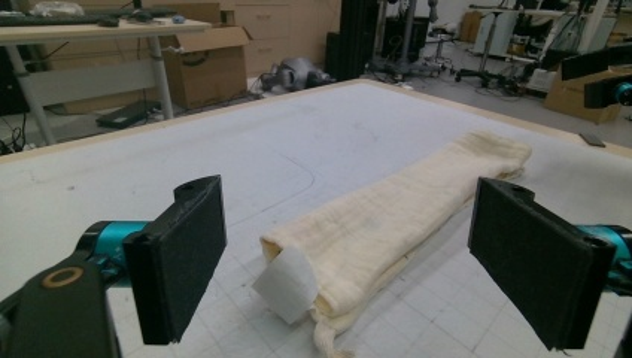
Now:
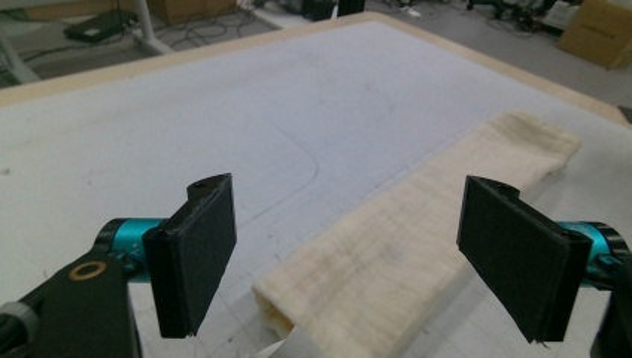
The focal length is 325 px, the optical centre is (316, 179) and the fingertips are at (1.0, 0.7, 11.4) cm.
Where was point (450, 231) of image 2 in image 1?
[419, 207]
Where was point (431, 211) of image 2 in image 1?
[404, 196]
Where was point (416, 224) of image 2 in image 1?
[392, 205]
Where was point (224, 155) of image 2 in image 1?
[238, 173]
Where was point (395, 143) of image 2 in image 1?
[378, 161]
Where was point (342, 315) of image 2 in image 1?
[331, 263]
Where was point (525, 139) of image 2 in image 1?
[486, 151]
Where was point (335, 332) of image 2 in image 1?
[327, 273]
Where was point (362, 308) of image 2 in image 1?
[347, 257]
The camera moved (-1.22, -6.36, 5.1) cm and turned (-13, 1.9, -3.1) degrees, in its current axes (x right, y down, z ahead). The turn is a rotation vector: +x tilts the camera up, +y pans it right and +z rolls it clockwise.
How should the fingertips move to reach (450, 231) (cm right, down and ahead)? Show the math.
Match in image 1: (419, 207)
Lens distortion: small
With the camera's turn undone = (419, 207) rotated by (13, -1.9, 3.1) degrees = (408, 138)
Disparity in y = 138 - 231 = -93 px
Pixels from centre = 138 - 179 = -41 px
Depth = (focal length × move down - pixels from centre × move ahead) / disparity = (325 × (-6.36) - (-41) × 5.1) / (-93) = (-2067 - (-209.1)) / (-93) = -1857.9 / (-93) = 20.0 cm
Right of the camera = (x - centre x) × depth / focal length = (450 - 316) × 20.0 / 325 = 8.2 cm
Down from the camera = (y - centre y) × depth / focal length = (231 - 179) × 20.0 / 325 = 3.2 cm
Offset = (right, down, depth) - fingertips = (8.2, 3.2, 20.0) - (1.0, 0.7, 11.4) = (7.2, 2.5, 8.6) cm
Between the fingers? no
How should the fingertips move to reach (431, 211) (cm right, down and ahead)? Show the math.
Match in image 1: (404, 196)
Lens distortion: small
With the camera's turn undone = (404, 196) rotated by (13, -1.9, 3.1) degrees = (394, 126)
Disparity in y = 126 - 211 = -85 px
Pixels from centre = 126 - 179 = -53 px
Depth = (focal length × move down - pixels from centre × move ahead) / disparity = (325 × (-6.36) - (-53) × 5.1) / (-85) = (-2067 - (-270.3)) / (-85) = -1796.7 / (-85) = 21.1 cm
Right of the camera = (x - centre x) × depth / focal length = (431 - 316) × 21.1 / 325 = 7.5 cm
Down from the camera = (y - centre y) × depth / focal length = (211 - 179) × 21.1 / 325 = 2.1 cm
Offset = (right, down, depth) - fingertips = (7.5, 2.1, 21.1) - (1.0, 0.7, 11.4) = (6.5, 1.4, 9.7) cm
Between the fingers? no
